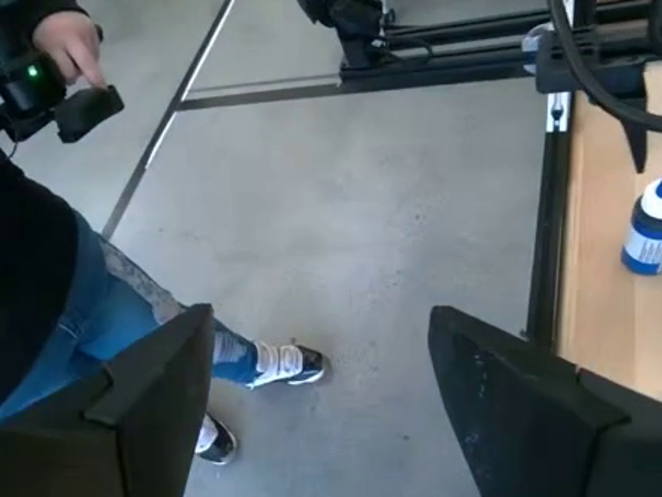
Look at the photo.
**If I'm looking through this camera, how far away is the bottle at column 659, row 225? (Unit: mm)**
Around 379 millimeters.

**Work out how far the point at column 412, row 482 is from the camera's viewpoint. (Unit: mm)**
Around 1180 millimeters.

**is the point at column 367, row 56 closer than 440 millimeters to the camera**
No.

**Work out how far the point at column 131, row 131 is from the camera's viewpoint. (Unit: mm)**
Around 2373 millimeters.

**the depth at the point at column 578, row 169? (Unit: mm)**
Around 513 millimeters.

